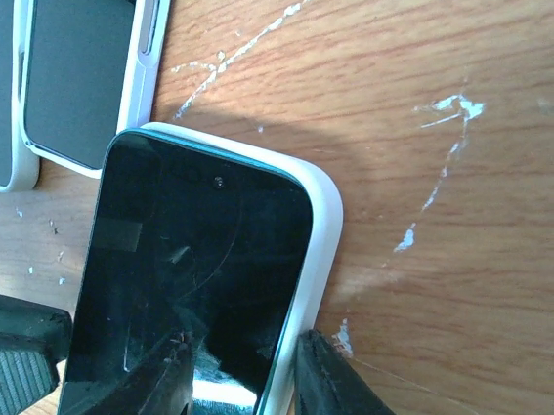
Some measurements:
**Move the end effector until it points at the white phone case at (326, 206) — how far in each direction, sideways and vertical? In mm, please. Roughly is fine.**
18 mm right; 35 mm up

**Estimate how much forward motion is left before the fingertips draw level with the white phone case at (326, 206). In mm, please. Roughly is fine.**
7 mm

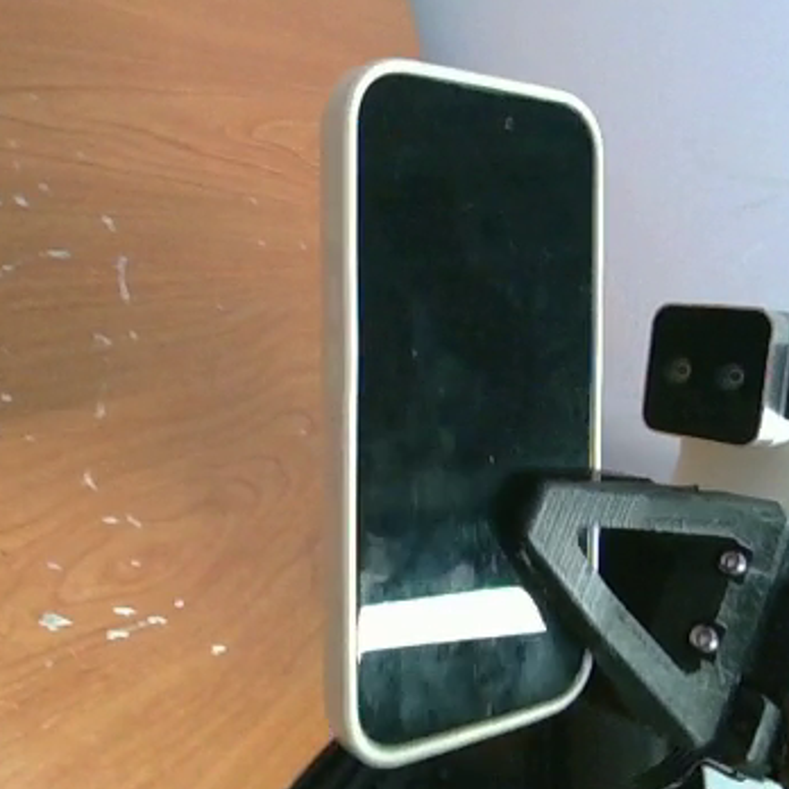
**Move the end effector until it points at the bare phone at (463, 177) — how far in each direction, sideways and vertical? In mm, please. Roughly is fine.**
19 mm right; 35 mm up

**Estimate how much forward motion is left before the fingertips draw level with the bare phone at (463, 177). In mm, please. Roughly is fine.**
116 mm

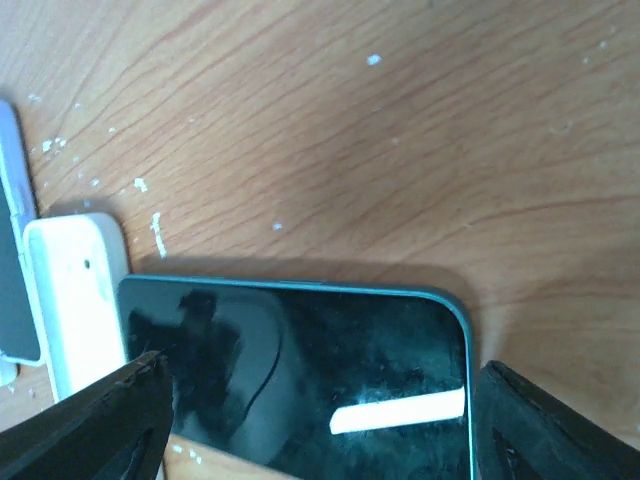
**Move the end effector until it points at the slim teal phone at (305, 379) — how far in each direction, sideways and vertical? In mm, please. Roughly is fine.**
6 mm left; 26 mm down

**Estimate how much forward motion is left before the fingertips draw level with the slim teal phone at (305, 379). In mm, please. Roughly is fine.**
21 mm

